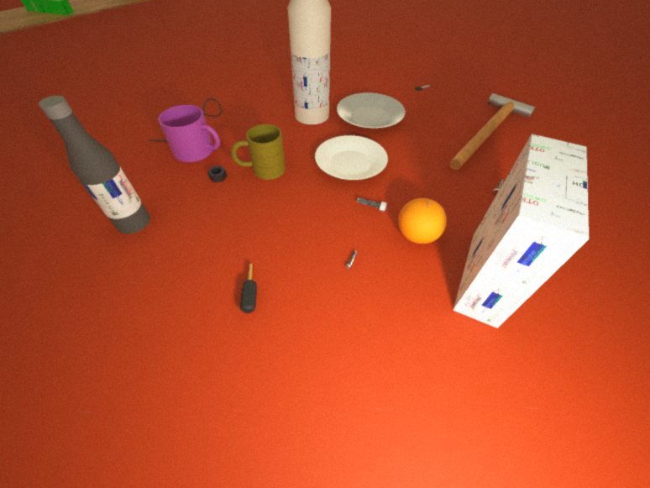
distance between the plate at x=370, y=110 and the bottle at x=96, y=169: 64 cm
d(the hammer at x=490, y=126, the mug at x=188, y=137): 69 cm
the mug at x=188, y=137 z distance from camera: 66 cm
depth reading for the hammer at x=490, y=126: 76 cm
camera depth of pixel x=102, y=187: 49 cm
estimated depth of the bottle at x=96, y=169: 47 cm
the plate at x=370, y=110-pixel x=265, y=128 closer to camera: Pixel x=265, y=128
